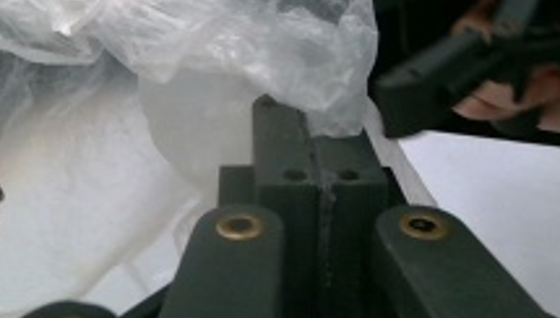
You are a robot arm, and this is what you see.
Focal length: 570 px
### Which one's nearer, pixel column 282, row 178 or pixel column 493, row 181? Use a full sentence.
Comparing pixel column 282, row 178 with pixel column 493, row 181, the nearer to the camera is pixel column 282, row 178.

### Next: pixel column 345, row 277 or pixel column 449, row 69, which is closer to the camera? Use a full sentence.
In the comparison between pixel column 345, row 277 and pixel column 449, row 69, the closer to the camera is pixel column 345, row 277.

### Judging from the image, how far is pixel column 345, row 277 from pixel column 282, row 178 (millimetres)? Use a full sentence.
In the real scene, pixel column 345, row 277 and pixel column 282, row 178 are separated by 17 mm, point to point.

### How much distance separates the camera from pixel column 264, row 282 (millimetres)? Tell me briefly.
The depth of pixel column 264, row 282 is 65 mm.

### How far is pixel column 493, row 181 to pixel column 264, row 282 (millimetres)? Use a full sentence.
The vector from pixel column 493, row 181 to pixel column 264, row 282 has a length of 461 mm.

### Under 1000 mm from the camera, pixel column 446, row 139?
yes

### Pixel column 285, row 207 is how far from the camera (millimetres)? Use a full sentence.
The camera sees pixel column 285, row 207 at a depth of 84 mm.

